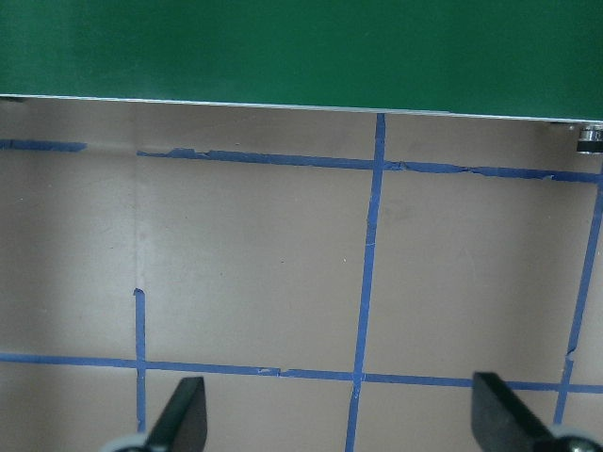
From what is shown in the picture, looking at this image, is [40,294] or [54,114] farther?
[40,294]

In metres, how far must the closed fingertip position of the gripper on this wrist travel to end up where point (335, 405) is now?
0.375

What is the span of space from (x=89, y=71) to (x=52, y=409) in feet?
1.265

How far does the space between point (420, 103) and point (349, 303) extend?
224 millimetres

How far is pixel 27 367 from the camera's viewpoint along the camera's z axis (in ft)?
1.625

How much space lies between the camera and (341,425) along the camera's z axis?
0.508m

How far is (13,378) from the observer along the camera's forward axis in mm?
497

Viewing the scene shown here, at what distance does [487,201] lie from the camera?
0.459 metres

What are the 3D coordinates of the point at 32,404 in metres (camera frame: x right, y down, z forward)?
(-0.314, 0.207, 0.504)

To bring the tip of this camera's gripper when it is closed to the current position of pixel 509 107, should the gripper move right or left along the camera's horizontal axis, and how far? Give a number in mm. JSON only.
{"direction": "right", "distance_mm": 163}

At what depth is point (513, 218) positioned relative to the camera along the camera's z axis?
0.463 meters

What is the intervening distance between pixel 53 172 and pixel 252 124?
21.4 centimetres

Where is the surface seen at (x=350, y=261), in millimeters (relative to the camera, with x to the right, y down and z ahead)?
(50, 38, 472)

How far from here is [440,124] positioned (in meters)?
0.445

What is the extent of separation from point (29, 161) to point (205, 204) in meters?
0.187

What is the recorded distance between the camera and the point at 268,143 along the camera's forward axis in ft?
1.473

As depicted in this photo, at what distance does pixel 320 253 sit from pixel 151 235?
0.182 m

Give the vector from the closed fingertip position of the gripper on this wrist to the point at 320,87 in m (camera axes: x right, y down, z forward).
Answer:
(0.003, -0.175, 0.209)

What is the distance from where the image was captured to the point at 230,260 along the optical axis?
0.472m

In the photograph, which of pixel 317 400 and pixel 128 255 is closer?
pixel 128 255

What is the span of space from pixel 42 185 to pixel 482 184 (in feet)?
1.506

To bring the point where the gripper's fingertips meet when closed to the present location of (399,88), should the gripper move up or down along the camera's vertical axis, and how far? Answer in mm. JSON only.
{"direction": "up", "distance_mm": 173}

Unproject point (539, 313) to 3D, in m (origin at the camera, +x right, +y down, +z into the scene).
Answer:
(0.260, 0.096, 0.482)

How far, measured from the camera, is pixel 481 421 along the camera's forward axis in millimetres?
137
